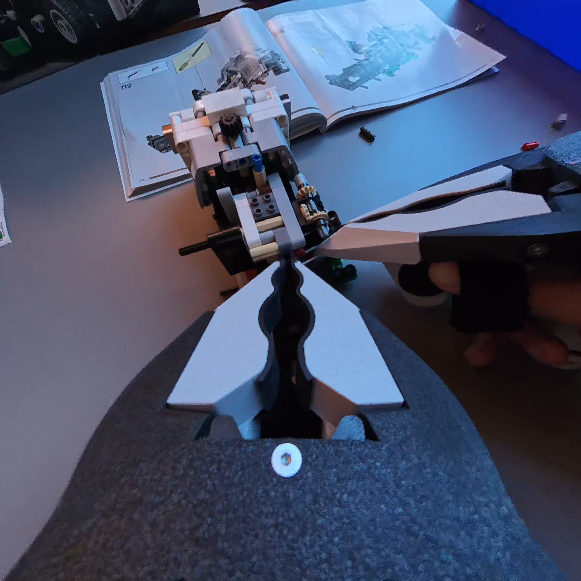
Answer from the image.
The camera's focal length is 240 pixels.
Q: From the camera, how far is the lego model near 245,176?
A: Its depth is about 15.1 centimeters.
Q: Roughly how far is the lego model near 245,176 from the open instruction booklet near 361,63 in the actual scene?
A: Just about 22.2 centimeters.
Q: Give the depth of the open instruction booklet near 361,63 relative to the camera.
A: 25.5 centimeters or so.
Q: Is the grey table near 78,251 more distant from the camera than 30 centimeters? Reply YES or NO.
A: NO
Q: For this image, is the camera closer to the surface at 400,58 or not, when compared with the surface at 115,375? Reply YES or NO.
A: NO
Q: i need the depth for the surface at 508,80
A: 24.2 centimeters from the camera.
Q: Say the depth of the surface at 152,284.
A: Approximately 18.4 centimeters.
